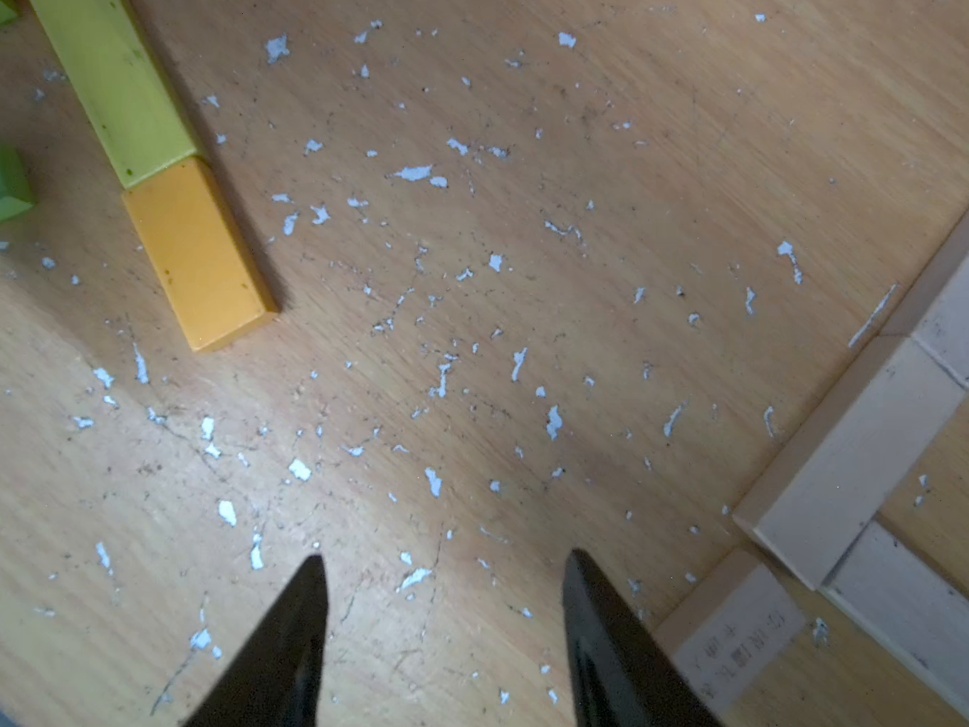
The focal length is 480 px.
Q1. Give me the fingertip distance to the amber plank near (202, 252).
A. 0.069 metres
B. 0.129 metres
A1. B.

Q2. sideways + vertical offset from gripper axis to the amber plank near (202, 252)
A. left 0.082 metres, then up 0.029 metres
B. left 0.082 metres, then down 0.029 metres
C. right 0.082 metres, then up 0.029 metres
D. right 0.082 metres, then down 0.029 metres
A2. A.

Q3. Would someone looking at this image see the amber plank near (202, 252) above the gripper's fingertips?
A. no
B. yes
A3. B.

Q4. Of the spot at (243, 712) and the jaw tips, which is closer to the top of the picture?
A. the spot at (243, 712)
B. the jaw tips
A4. B.

